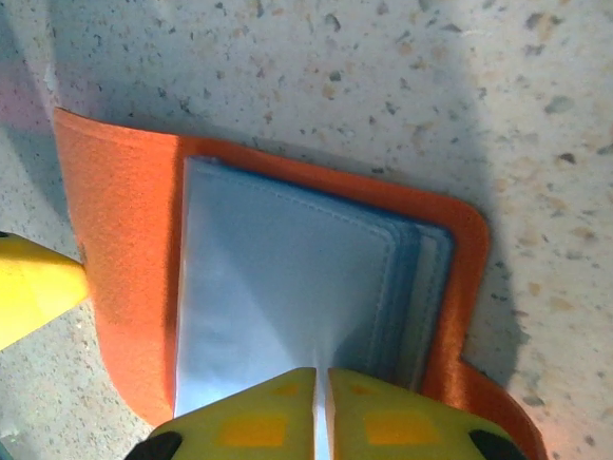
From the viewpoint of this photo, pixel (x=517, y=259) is 7cm away.
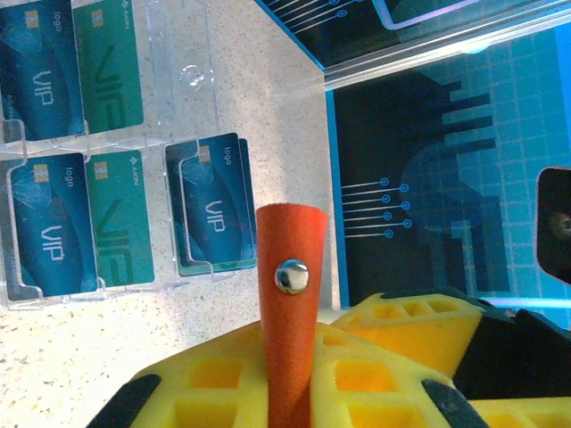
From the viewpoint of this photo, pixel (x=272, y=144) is 52cm away.
